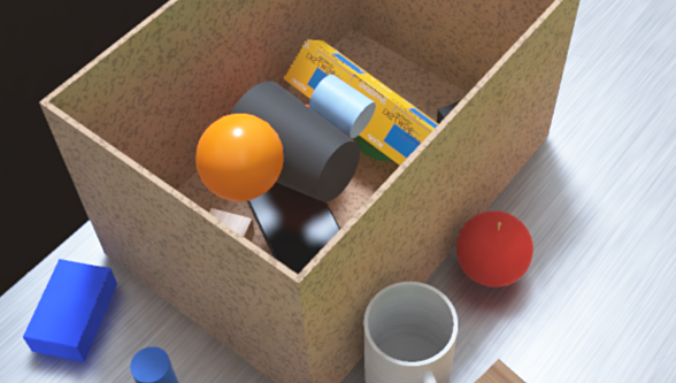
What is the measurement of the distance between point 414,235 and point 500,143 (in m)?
0.133

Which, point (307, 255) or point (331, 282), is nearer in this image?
point (331, 282)

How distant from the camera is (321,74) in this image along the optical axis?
932mm

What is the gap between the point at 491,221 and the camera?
0.852 m

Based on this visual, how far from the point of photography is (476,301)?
2.876 ft

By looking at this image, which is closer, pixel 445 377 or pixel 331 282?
pixel 331 282

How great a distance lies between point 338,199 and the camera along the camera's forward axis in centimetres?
94.3

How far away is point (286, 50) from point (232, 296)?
0.328 metres

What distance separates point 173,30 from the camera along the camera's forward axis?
32.20 inches

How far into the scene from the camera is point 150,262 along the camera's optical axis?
839 millimetres

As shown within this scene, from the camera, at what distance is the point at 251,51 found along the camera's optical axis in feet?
3.061

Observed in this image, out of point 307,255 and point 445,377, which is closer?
point 445,377

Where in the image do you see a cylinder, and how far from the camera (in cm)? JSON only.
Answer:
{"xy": [155, 373], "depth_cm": 78.1}

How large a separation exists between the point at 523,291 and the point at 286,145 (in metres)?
0.264

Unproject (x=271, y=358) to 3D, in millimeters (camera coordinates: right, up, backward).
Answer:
(-54, -137, -795)

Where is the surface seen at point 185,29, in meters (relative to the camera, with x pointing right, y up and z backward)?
(-0.132, 0.141, -0.831)

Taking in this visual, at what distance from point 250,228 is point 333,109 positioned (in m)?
0.152

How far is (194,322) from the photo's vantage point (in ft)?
2.867

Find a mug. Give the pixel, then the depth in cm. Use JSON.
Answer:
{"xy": [411, 337], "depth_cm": 85.4}
